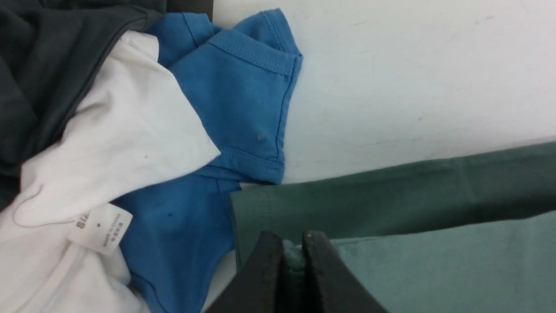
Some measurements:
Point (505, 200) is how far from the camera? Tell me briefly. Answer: 23 cm or so.
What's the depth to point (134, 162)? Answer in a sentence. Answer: The depth is 20 cm.
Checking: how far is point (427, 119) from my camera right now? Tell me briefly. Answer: Looks like 24 cm.
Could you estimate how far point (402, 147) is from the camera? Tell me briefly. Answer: 24 cm from the camera.
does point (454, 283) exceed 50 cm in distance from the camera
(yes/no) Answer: no
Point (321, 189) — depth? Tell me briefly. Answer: 24 cm or so.
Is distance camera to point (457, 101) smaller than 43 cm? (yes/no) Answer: yes
